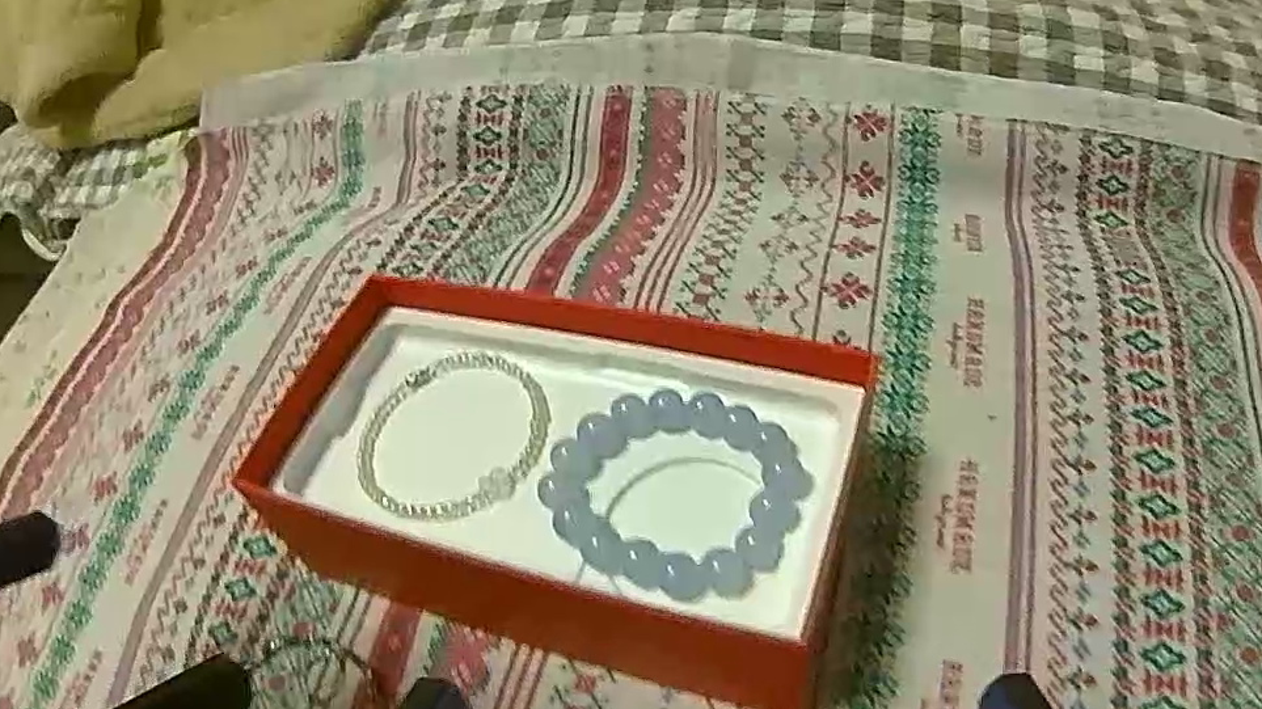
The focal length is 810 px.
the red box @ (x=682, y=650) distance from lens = 20.1 cm
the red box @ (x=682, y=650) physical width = 10.5 cm
